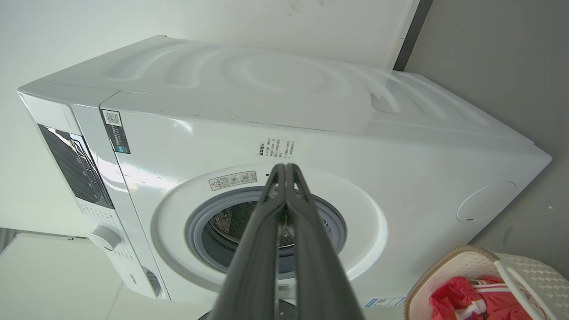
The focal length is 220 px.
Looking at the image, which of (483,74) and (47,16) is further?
(47,16)

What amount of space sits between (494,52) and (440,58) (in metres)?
0.177

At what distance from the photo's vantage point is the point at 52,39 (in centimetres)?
74.8

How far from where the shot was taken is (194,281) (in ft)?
1.808

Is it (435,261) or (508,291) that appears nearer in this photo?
(508,291)

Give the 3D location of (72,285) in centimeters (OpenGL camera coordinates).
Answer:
(-92.4, -55.6, -90.4)

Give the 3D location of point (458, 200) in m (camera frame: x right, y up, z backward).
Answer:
(0.322, -0.077, -0.395)

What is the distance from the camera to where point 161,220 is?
414 mm

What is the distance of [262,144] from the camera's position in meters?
0.304

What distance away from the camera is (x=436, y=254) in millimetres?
508

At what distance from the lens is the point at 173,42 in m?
0.584

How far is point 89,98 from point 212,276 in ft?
1.588

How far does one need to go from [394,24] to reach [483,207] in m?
0.654

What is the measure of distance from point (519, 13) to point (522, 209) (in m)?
0.412

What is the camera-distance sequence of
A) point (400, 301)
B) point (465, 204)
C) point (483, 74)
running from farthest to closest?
point (400, 301)
point (483, 74)
point (465, 204)

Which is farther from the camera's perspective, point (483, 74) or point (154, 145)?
point (483, 74)

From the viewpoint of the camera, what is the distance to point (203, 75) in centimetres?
40.6

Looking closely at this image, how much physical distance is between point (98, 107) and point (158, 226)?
0.833 ft

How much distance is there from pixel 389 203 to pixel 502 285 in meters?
0.257

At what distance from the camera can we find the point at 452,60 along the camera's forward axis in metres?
0.609

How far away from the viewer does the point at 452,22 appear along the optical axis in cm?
61.3

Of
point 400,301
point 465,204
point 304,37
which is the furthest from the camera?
point 304,37

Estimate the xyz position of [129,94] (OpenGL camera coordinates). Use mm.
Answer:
(-215, 90, -301)
